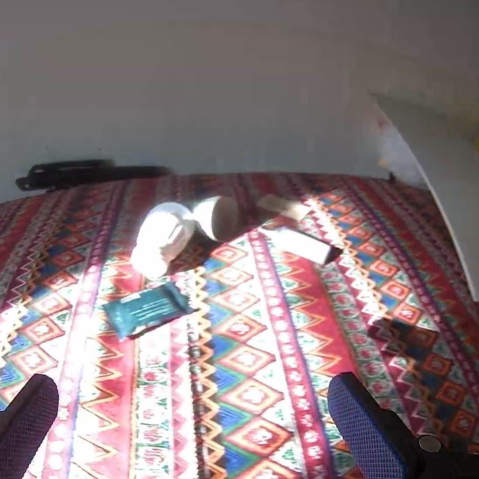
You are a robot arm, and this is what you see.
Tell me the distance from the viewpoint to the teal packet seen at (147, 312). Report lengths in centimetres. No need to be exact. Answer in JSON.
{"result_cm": 34}
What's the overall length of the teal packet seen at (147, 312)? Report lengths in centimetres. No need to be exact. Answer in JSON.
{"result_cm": 9}
